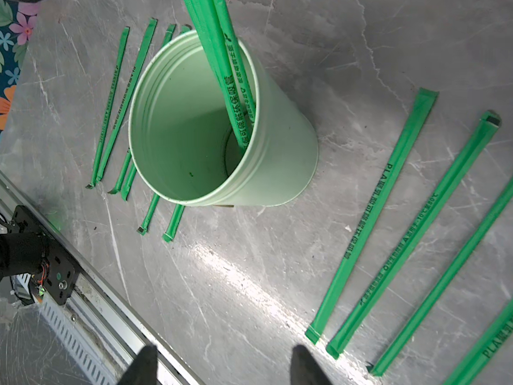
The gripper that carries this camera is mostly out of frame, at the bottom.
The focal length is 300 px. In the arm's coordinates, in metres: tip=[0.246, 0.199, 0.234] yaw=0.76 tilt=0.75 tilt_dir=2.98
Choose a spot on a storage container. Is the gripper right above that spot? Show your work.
Storage container: pixel (281, 155)
Spot straight below the gripper: (328, 273)
Offset right in the image ≈ -0.011 m
Offset up in the image ≈ 0.088 m
Image right, in the arm's axes = (cos(yaw), sin(yaw)) = (cos(0.76), sin(0.76)) = (0.725, 0.689)
Image up, in the arm's axes = (-sin(yaw), cos(yaw)) = (-0.689, 0.725)
Move = offset right * image right + offset up * image up = -0.011 * (0.725, 0.689) + 0.088 * (-0.689, 0.725) = (-0.069, 0.056) m
Goal = tip + move = (0.246, 0.199) + (-0.069, 0.056) = (0.177, 0.255) m
Distance to move = sqrt((-0.069)^2 + 0.056^2) = 0.089 m
Lined up (within 0.02 m)? 0.089 >= 0.02, so no
